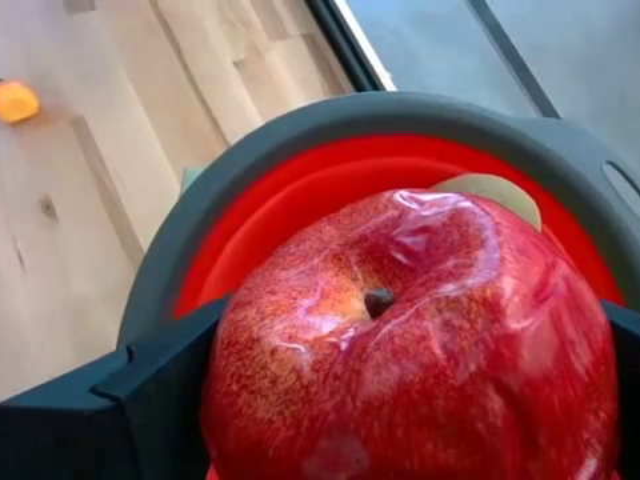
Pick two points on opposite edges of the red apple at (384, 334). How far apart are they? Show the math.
True span ≈ 7.2 cm
Edge pixels: (216, 334), (611, 334)
Span in the image = 611 - 216 = 395 px
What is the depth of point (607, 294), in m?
0.188
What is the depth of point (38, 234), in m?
0.315
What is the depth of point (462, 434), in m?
0.061
